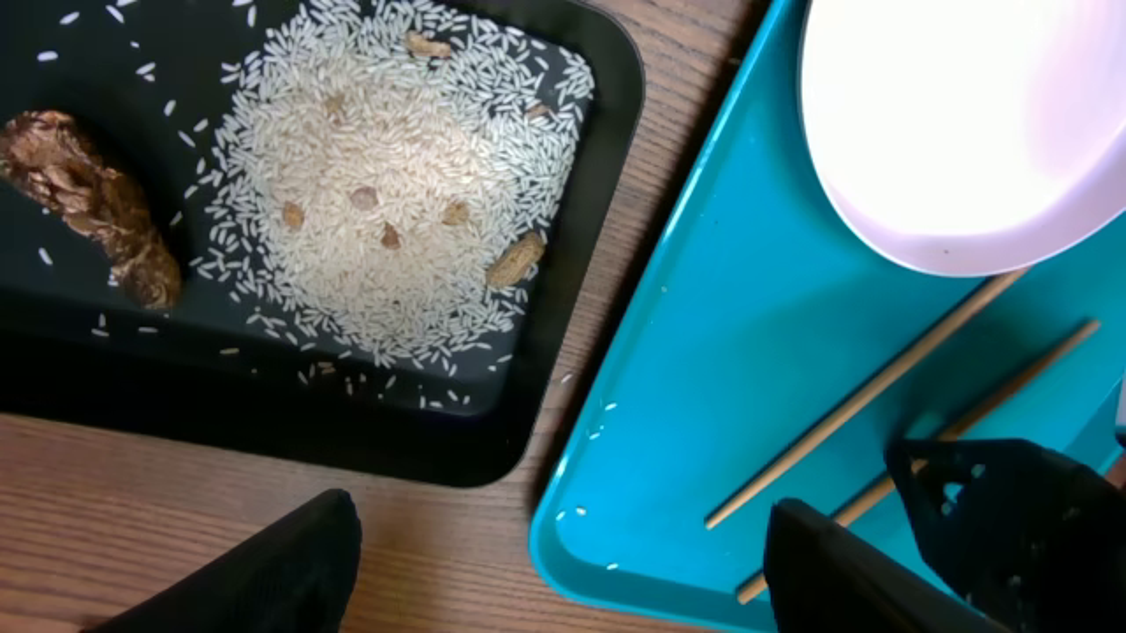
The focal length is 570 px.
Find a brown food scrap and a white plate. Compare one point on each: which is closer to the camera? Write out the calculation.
Brown food scrap: at (57, 169), depth: about 18.7 cm
White plate: at (963, 94), depth: about 24.0 cm
Compare the depths: 18.7 < 24.0
Closer: brown food scrap
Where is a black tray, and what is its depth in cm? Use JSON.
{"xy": [134, 384], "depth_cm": 23.2}
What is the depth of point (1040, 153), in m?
0.254
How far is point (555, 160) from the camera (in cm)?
22.9
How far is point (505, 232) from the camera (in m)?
0.236
